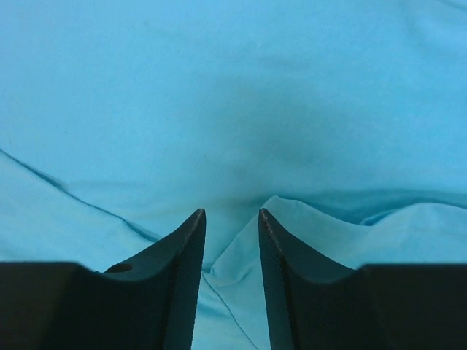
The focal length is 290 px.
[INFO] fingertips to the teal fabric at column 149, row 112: 10.7 centimetres
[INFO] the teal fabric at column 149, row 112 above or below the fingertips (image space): above
